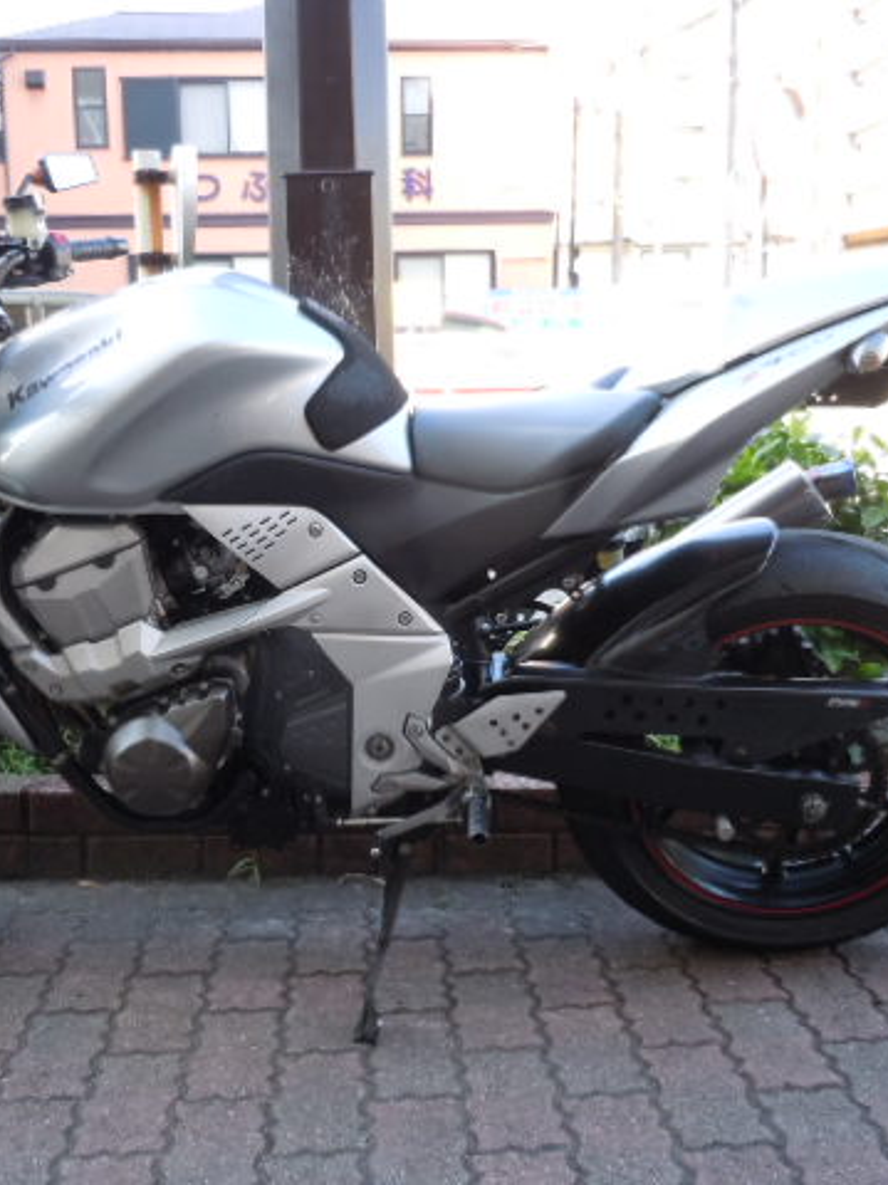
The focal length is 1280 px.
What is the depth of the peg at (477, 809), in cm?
159.6
